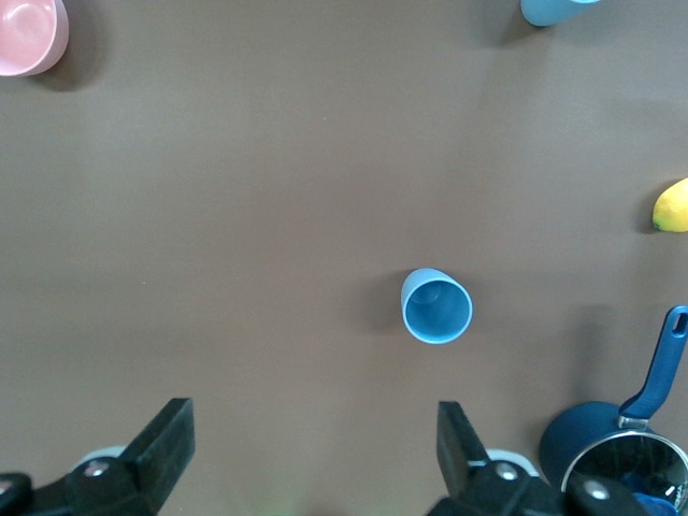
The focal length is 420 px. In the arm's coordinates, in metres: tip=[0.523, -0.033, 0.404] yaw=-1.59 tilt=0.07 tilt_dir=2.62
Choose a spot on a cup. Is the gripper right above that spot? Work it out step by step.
Cup: pixel (435, 303)
Going straight down, the gripper lands at: (345, 250)
Error right in the image: about 0.121 m
Error up in the image: about -0.072 m
Image right, in the arm's axes = (cos(yaw), sin(yaw)) = (cos(-1.59), sin(-1.59)) = (-0.019, -1.000)
Image up, in the arm's axes = (-sin(yaw), cos(yaw)) = (1.000, -0.019)
Move = error right * image right + error up * image up = 0.121 * (-0.019, -1.000) + (-0.072) * (1.000, -0.019) = (-0.074, -0.120) m
Goal = tip + move = (0.523, -0.033) + (-0.074, -0.120) = (0.449, -0.153) m
Length of the move = sqrt((-0.074)^2 + (-0.120)^2) = 0.141 m
Lined up (within 0.02 m)? 0.141 >= 0.02, so no
